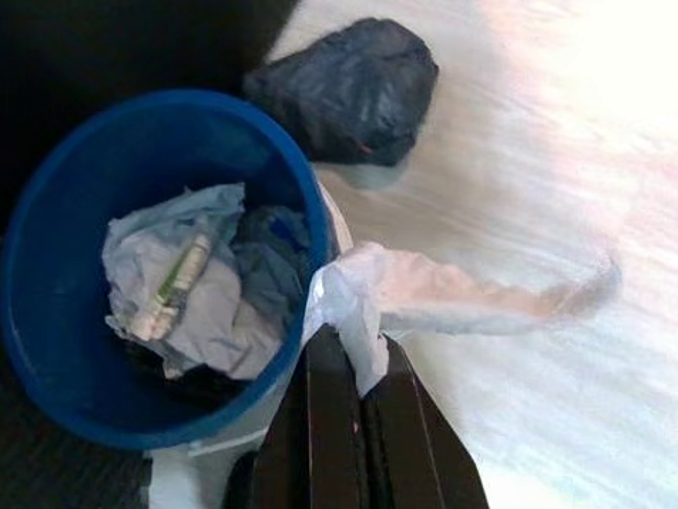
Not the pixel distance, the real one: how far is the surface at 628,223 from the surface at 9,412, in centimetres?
70.3 cm.
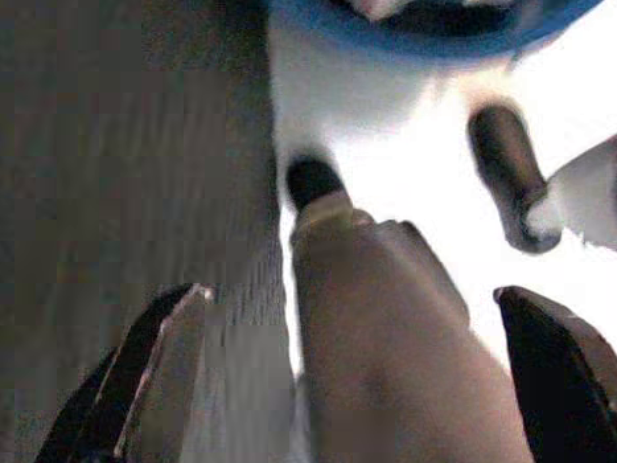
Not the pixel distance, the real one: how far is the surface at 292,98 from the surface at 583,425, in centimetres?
56.7 cm.
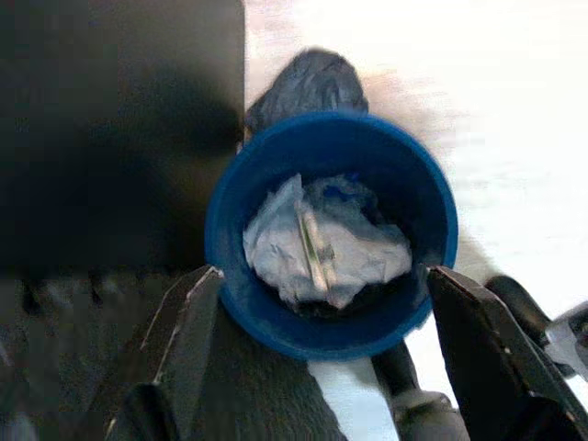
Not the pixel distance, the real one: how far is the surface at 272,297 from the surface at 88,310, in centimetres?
35.7 cm.
